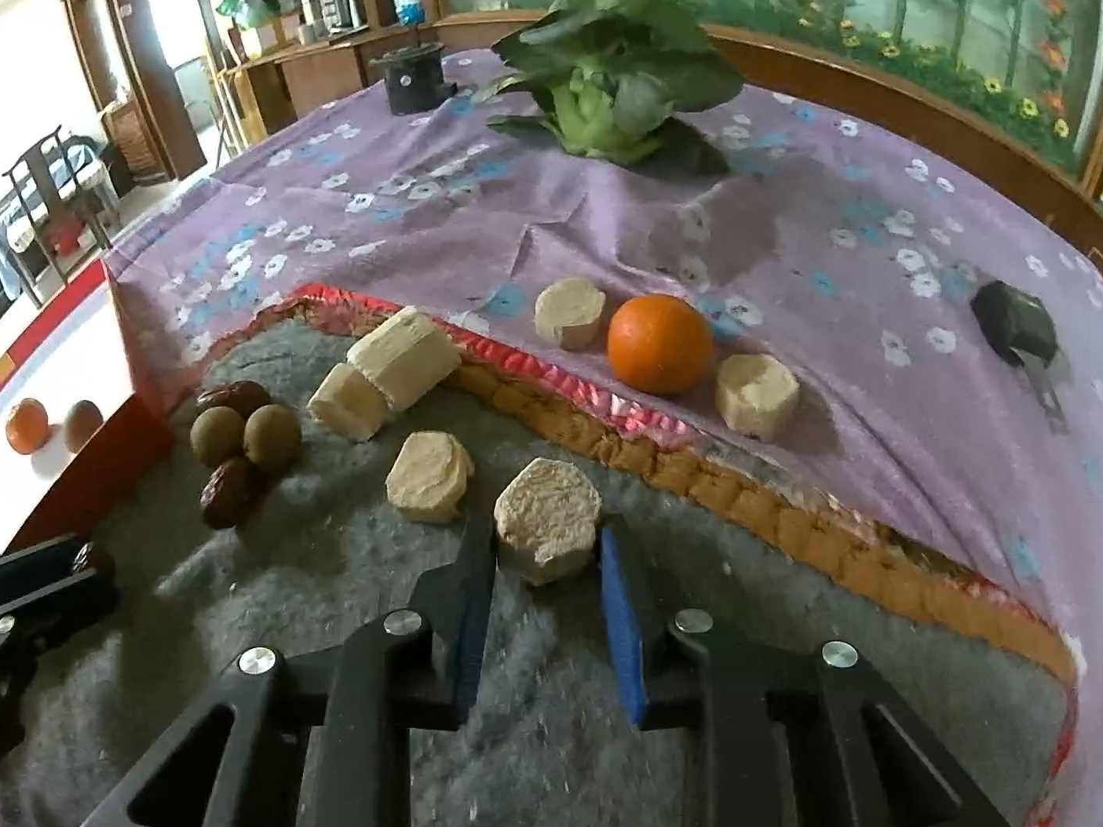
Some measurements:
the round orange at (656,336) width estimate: 3 cm
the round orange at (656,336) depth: 15 cm
